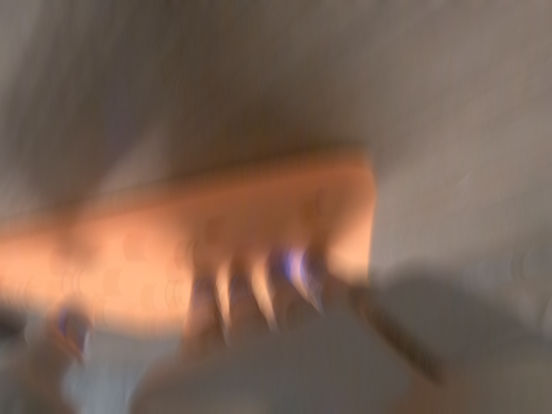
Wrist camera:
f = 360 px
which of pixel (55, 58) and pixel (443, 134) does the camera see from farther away Pixel (443, 134) lies farther out.
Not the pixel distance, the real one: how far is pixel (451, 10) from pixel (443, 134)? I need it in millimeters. Roughly 33 mm in a straight line.
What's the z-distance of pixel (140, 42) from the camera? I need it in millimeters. About 62 mm from the camera.
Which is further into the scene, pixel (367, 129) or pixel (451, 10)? The more distant is pixel (367, 129).
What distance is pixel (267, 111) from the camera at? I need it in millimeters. 80 mm from the camera.
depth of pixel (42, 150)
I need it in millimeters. Close to 80 mm.
